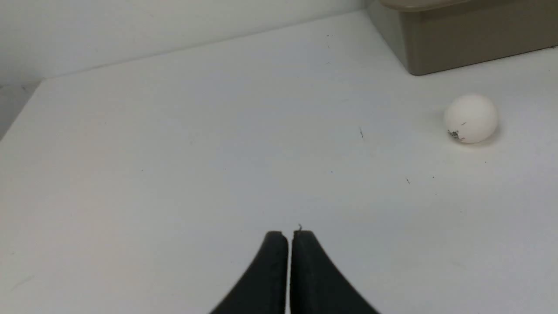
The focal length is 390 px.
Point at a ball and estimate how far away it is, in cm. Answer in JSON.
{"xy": [471, 119], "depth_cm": 31.2}
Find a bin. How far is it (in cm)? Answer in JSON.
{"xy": [471, 39], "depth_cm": 36.8}
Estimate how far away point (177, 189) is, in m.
0.340
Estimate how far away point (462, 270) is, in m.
0.244
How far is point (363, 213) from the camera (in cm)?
28.9
